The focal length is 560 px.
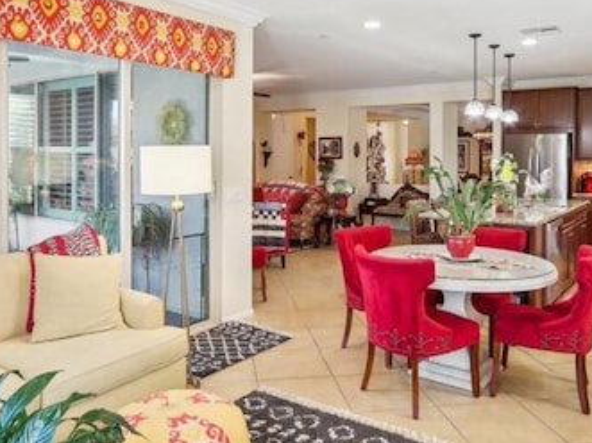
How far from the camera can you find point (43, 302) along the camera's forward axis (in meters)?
3.04

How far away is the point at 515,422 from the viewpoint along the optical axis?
320 cm

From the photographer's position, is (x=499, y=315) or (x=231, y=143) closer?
(x=499, y=315)

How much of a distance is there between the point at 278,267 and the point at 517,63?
4.10 m

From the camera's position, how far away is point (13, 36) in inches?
123

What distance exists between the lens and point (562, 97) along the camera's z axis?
8144 millimetres

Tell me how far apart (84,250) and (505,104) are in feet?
24.2

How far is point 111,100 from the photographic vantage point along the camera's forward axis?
3911mm

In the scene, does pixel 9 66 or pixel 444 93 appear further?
pixel 444 93

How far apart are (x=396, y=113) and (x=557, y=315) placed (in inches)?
378

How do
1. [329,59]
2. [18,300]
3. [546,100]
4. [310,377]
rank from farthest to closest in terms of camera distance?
[546,100] → [329,59] → [310,377] → [18,300]

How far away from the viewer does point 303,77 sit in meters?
8.70

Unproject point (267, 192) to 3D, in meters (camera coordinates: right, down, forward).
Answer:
(-0.44, -0.48, 8.62)

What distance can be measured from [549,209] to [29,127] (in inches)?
194

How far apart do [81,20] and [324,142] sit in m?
7.34

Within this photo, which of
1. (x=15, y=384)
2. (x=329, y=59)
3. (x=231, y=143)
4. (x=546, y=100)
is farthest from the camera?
(x=546, y=100)

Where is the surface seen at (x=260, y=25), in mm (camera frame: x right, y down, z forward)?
(-345, -1893, 5255)

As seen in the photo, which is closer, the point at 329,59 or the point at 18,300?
the point at 18,300

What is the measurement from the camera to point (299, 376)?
3.84 meters

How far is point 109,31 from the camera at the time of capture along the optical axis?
143 inches

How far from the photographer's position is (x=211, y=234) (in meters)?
4.76

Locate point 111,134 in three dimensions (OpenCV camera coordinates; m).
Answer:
(-1.30, -0.62, 3.94)

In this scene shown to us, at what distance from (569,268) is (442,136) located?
4.01 m
